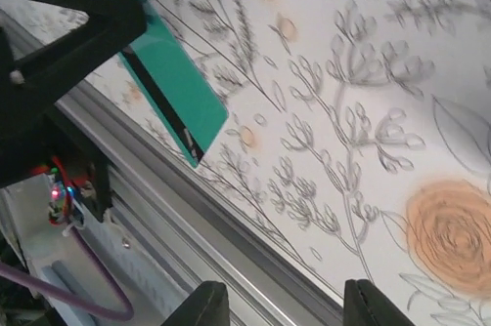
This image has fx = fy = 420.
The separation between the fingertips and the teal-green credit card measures one hundred forty millimetres.
